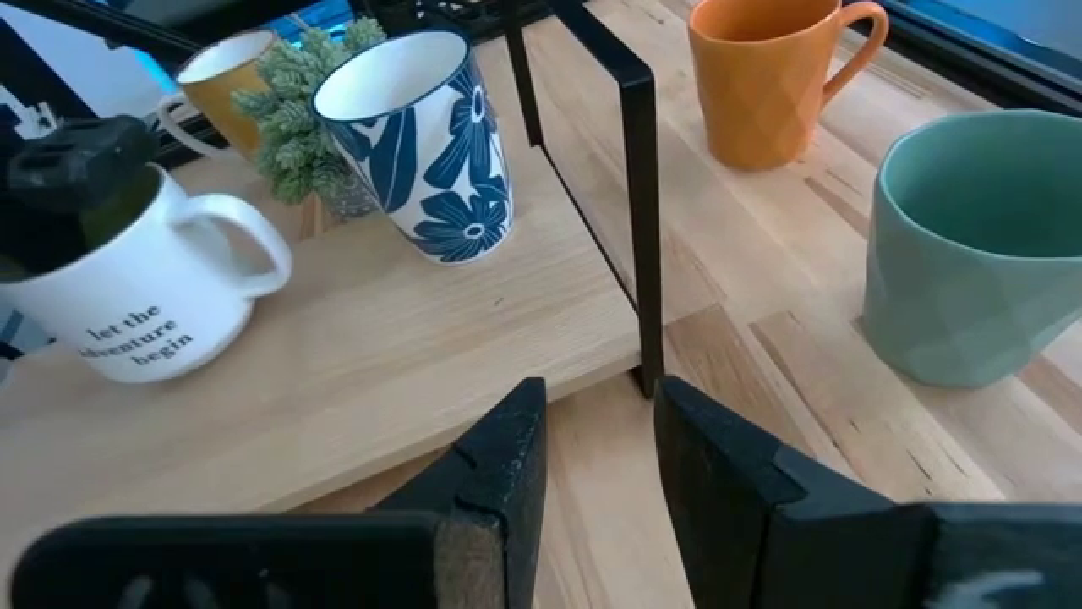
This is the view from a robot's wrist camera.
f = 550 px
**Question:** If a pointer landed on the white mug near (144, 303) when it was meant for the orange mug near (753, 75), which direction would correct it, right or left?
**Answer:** right

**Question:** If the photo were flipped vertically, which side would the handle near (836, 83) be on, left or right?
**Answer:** right

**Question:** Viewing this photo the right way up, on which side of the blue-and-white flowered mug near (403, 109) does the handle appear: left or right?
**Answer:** right

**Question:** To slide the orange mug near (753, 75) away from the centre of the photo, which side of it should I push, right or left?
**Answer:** left

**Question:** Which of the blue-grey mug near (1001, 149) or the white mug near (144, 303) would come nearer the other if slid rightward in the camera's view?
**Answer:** the white mug

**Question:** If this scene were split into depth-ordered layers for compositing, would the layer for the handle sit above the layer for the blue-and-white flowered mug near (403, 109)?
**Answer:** no

